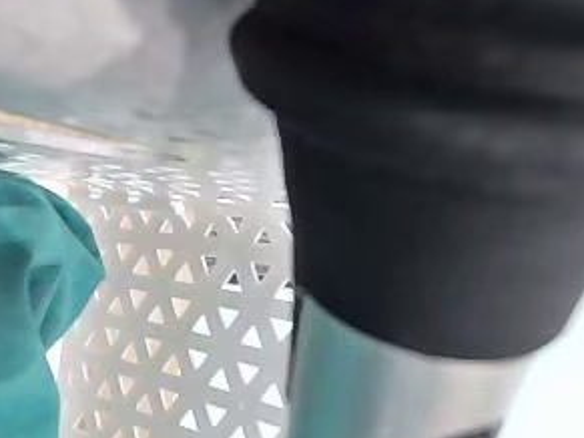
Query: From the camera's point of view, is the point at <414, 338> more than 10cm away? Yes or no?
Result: No.
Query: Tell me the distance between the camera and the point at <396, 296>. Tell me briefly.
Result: Depth: 7.2cm.
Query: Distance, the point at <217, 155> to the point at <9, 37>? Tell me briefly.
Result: approx 5.7cm
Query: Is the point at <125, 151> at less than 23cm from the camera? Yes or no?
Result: Yes.
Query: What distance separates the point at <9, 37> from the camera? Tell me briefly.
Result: 6.7cm, roughly.
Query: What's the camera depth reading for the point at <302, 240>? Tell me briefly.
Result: 7.7cm from the camera.
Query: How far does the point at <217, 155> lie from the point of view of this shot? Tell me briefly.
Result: Depth: 12.0cm.
